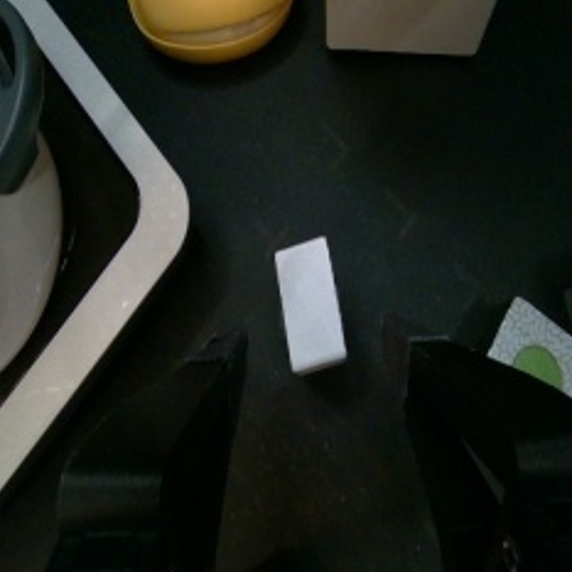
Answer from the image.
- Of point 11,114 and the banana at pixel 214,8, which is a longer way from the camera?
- The banana at pixel 214,8 is further away.
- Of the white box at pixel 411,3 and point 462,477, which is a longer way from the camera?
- The white box at pixel 411,3 is further away.
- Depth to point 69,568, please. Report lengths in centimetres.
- 6.7 centimetres from the camera.
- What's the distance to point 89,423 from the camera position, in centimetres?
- 19.5 centimetres, roughly.
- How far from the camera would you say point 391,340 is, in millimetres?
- It's 133 millimetres away.
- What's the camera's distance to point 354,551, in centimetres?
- 16.5 centimetres, roughly.
